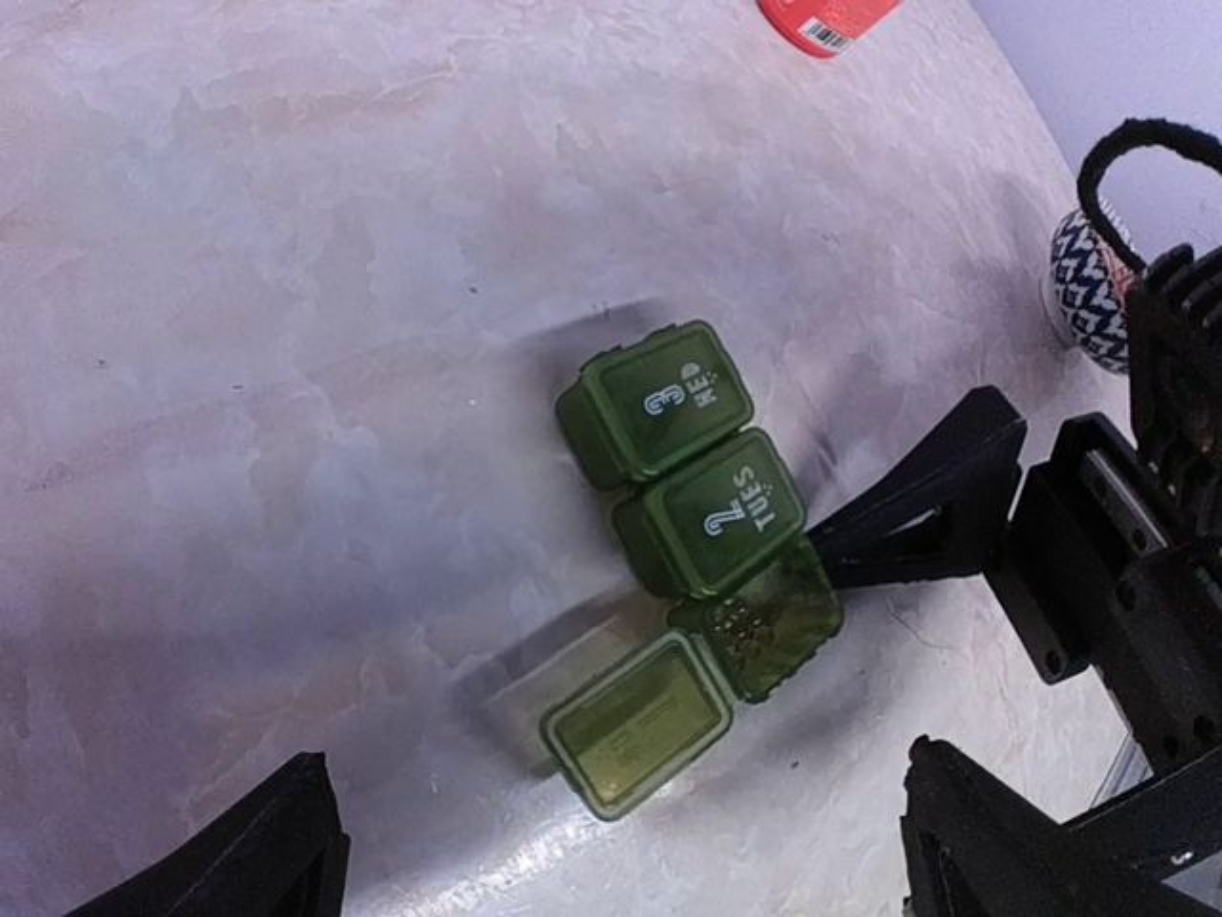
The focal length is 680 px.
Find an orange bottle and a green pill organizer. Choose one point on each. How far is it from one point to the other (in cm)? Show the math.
Orange bottle: pixel (821, 27), depth ~ 25.6 cm
Green pill organizer: pixel (646, 405), depth ~ 14.7 cm
Gap across the image ~ 20.6 cm
Depth gap = 25.6 - 14.7 = 10.9 cm
Total distance = sqrt(gap across the image**2 + depth gap**2) = sqrt(20.6**2 + 10.9**2) = 23.3 cm
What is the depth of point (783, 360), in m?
0.208
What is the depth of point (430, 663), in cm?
13.6
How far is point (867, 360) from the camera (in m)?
0.231
